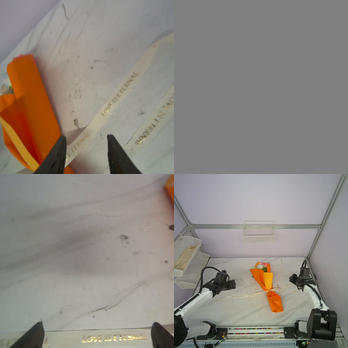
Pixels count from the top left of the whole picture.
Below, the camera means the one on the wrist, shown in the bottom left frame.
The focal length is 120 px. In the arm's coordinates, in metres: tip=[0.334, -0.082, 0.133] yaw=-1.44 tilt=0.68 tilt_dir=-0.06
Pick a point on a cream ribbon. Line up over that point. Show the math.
Cream ribbon: at (113, 338)
Spot straight below the gripper: (87, 307)
Offset right in the image ≈ 0.047 m
Offset up in the image ≈ -0.050 m
Image right, in the arm's axes = (cos(yaw), sin(yaw)) = (cos(-1.44), sin(-1.44)) = (0.130, -0.991)
Image up, in the arm's axes = (-sin(yaw), cos(yaw)) = (0.991, 0.130)
Move = offset right × image right + offset up × image up = 0.047 × (0.130, -0.991) + (-0.050) × (0.991, 0.130) = (-0.043, -0.053) m
Goal = tip + move = (0.334, -0.082) + (-0.043, -0.053) = (0.291, -0.135) m
Distance to move = √((-0.043)² + (-0.053)²) = 0.068 m
Already lined up (within 0.02 m)? 0.068 ≥ 0.02, so no
